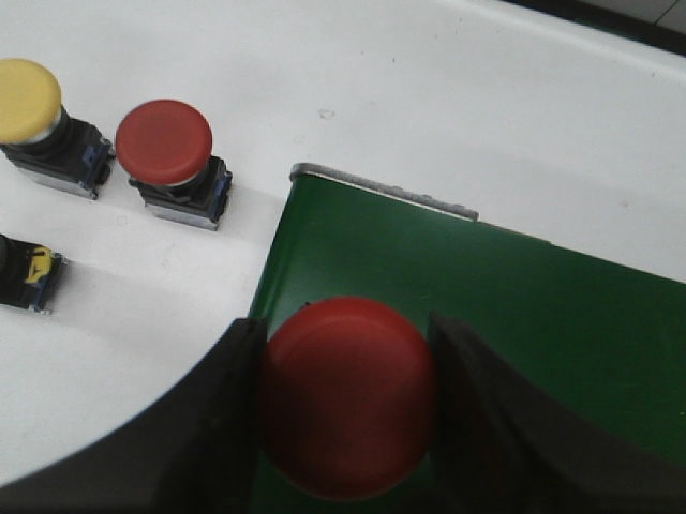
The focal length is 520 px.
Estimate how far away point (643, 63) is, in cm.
34.5
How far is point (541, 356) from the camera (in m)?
0.210
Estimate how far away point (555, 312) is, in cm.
21.6
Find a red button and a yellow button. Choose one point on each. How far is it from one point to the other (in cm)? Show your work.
Red button: at (163, 136), depth ≈ 21.8 cm
Yellow button: at (29, 90), depth ≈ 21.8 cm
Offset across the image ≈ 5.8 cm
Depth offset = 21.8 − 21.8 = 0.0 cm
Straight-line distance = √(offset across the image² + depth offset²) = √(5.8² + 0.0²) = 5.8 cm
